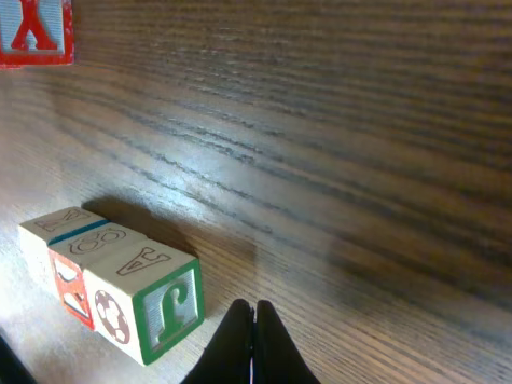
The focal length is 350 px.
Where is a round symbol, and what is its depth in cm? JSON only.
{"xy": [110, 314], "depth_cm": 12.4}
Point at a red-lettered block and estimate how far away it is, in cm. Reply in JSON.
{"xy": [14, 27], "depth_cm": 12.7}
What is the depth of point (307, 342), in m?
0.110
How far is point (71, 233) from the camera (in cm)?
15.7
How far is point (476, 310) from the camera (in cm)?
7.6
